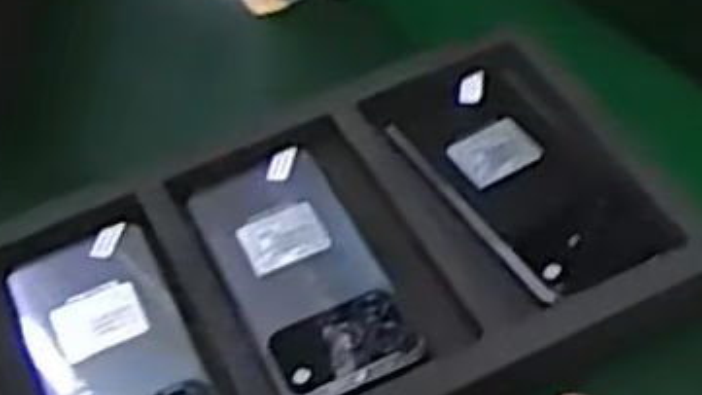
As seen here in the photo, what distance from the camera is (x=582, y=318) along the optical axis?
586 mm

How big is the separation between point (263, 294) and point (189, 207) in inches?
2.95

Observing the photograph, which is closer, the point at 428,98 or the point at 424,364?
the point at 424,364

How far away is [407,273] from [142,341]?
136 mm

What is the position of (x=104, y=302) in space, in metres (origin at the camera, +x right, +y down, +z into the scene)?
(-0.127, 0.055, 0.656)

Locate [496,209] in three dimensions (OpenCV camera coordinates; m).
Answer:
(0.075, 0.006, 0.641)

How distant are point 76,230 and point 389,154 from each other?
172mm

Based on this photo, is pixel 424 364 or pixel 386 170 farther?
pixel 386 170

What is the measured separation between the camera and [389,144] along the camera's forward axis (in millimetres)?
682

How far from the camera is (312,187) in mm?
672

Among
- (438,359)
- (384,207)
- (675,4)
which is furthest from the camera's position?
(675,4)

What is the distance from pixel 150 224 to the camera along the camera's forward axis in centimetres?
67.0

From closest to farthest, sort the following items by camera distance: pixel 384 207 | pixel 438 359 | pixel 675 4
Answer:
pixel 438 359 < pixel 384 207 < pixel 675 4

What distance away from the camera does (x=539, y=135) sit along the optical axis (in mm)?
671

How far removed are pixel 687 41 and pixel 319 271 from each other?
11.35 inches

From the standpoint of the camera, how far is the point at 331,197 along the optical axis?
669 mm

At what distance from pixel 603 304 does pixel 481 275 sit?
0.202 feet

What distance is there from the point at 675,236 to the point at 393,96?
0.185m

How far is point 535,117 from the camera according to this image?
678 mm

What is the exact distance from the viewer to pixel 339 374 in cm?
58.9

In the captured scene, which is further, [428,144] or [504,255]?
[428,144]

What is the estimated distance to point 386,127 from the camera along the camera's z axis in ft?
2.268

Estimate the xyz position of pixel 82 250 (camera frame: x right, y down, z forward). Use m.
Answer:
(-0.142, 0.028, 0.676)
